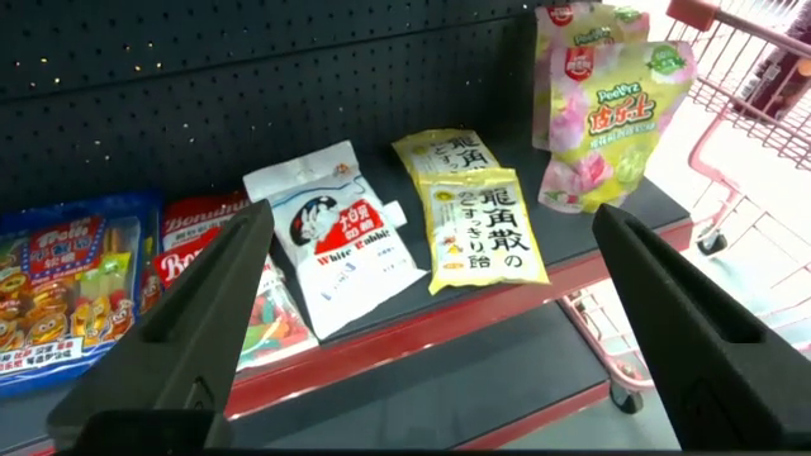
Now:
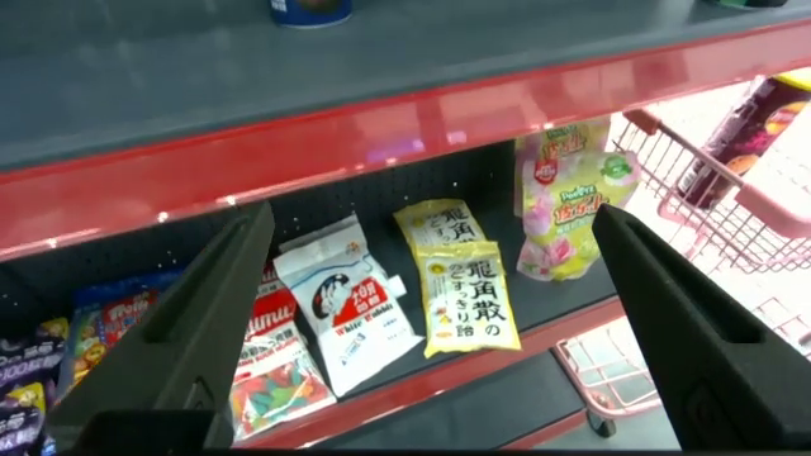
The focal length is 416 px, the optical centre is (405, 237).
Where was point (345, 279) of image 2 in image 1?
[331, 202]
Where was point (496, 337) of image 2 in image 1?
[518, 269]
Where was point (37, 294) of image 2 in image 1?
out of view
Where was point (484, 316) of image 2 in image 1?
[503, 245]
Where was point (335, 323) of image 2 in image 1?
[317, 250]
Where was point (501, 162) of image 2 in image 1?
[514, 89]
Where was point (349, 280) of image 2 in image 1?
[336, 203]
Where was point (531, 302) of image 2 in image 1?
[557, 235]
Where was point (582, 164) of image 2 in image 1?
[624, 55]
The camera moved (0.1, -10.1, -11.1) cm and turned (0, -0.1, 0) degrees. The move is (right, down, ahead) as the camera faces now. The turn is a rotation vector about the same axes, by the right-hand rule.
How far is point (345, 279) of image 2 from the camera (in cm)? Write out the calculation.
Same point in image 1: (331, 202)
Lens distortion: small
Corrected for the turn = (331, 202) rotated by (0, 0.1, 0) degrees = (332, 202)
Shift in y = 202 − 279 = -77 px
Pixels from centre = 202 − 237 = -35 px
Depth = (focal length × move down − pixels from centre × move ahead) ÷ shift = (416 × (-10.1) − (-35) × (-11.1)) ÷ (-77) = (-4201.6 − 388.5) ÷ (-77) = -4590.1 ÷ (-77) = 59.6 cm
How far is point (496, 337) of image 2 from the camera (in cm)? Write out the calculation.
Same point in image 1: (518, 269)
Lens distortion: small
Corrected for the turn = (518, 269) rotated by (0, 0.1, 0) degrees = (519, 269)
Shift in y = 269 − 337 = -68 px
Pixels from centre = 269 − 237 = 32 px
Depth = (focal length × move down − pixels from centre × move ahead) ÷ shift = (416 × (-10.1) − 32 × (-11.1)) ÷ (-68) = (-4201.6 − (-355.2)) ÷ (-68) = -3846.4 ÷ (-68) = 56.6 cm
